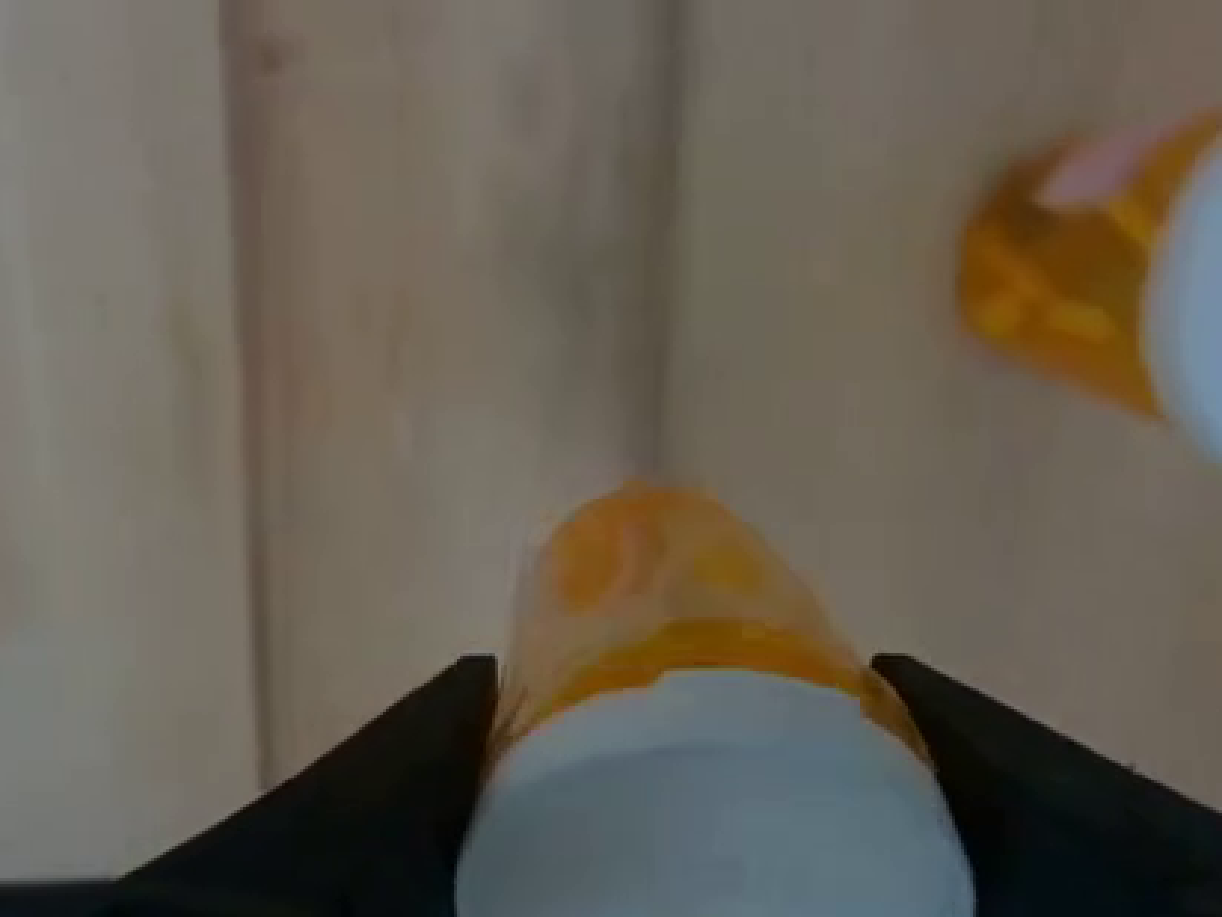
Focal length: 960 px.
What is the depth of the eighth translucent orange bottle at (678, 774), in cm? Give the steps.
True size ≈ 3.7 cm
Opposite edges: (484, 774), (935, 774)
Apparent size = 935 - 484 = 451 px
Depth = focal length × true size / apparent size = 960 × 3.7 / 451 = 7.9 cm
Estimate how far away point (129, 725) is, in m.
0.23
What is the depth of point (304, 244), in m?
0.20
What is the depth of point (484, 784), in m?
0.08
